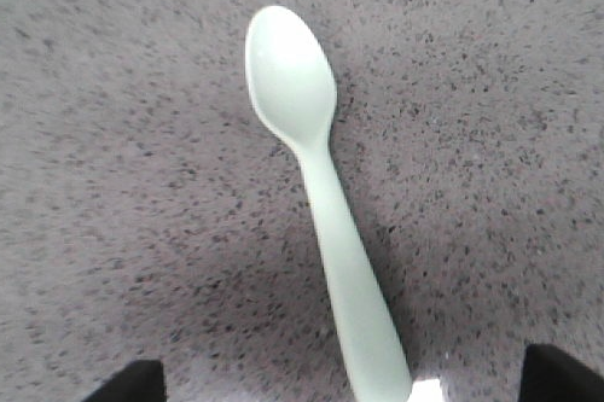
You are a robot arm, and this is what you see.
By how much, and which way, is the spoon at (290, 82) off to the side of the gripper? Answer: 1.8 centimetres left
need the TCP aimed at the spoon at (290, 82), camera frame up or down? Answer: up
Forward distance along the tool axis, fingertips to the spoon at (290, 82)? Answer: 13.5 centimetres
